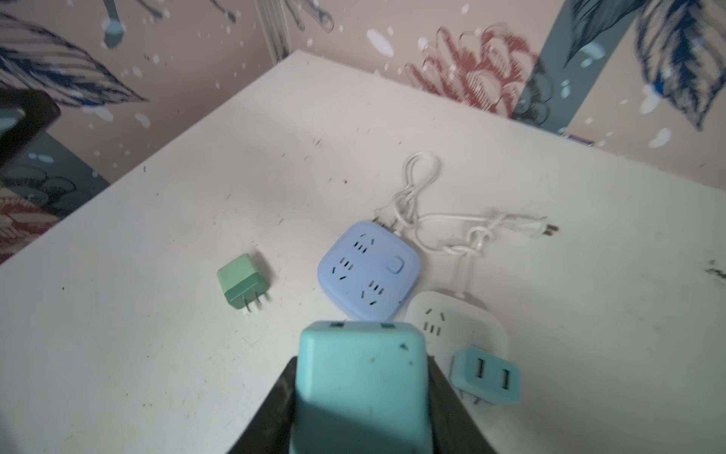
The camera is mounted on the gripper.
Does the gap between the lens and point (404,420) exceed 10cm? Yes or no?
No.
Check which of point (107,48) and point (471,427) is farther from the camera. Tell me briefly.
For point (107,48) versus point (471,427), the deeper object is point (107,48).
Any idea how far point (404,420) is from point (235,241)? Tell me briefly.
The vector from point (404,420) to point (235,241) has a length of 33.2cm.
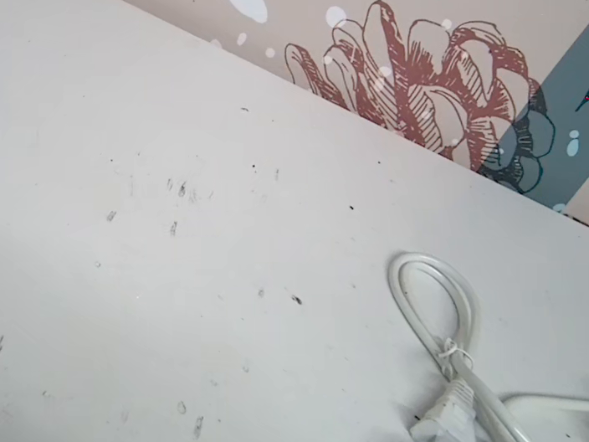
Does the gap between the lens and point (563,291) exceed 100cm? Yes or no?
No.
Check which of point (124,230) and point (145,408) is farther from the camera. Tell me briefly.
For point (124,230) versus point (145,408), the deeper object is point (124,230).
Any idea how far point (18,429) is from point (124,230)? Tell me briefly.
The vector from point (18,429) to point (124,230) has a length of 12.8cm.
